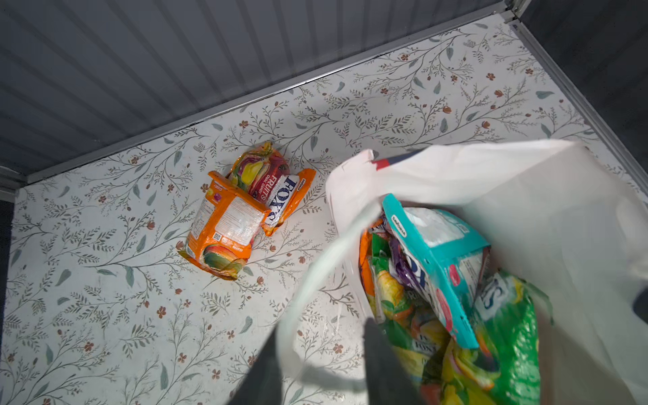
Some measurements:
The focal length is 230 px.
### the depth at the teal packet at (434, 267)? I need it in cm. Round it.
20

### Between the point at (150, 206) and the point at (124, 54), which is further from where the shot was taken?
point at (150, 206)

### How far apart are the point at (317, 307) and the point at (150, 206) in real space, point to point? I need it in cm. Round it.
37

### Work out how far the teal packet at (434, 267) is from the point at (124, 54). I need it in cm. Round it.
55

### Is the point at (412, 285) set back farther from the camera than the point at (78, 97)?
no

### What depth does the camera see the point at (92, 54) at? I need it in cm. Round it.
36

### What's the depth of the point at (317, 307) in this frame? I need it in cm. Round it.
37

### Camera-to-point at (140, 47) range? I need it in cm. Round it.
38

